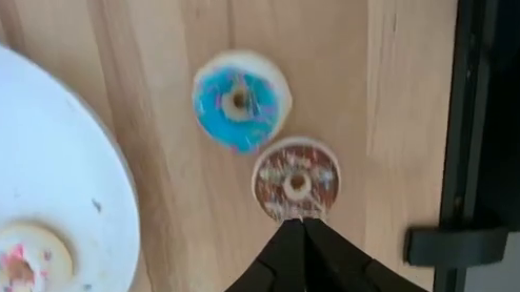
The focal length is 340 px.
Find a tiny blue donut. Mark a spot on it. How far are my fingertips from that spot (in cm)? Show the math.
Where the fingertips would meet: at (298, 226), depth ≈ 11.0 cm
Tiny blue donut: at (241, 100), depth ≈ 16.9 cm
Ahead = object depth - fingertip depth = 16.9 - 11.0 = 5.9 cm
Right of the fingertips ≈ -2.3 cm
Down from the fingertips ≈ -5.2 cm
Straight-line distance = √(ahead² + right² + down²) = √(5.9² + (-2.3)² + (-5.2)²) = 8.2 cm
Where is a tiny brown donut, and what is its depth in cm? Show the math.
Pixel: (296, 173)
Edges: (252, 181), (338, 175)
Span in the image = √((338 - 252)² + (181 - 175)²) = 86 px
Actual span ≈ 4.5 cm
Depth = focal length · actual span / span in the image = 340 · 4.5 / 86 = 17.8 cm
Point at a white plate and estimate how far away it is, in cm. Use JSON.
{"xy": [26, 163], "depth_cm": 19.1}
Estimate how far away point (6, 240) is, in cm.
19.5
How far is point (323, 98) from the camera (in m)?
0.181
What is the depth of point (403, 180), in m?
0.196
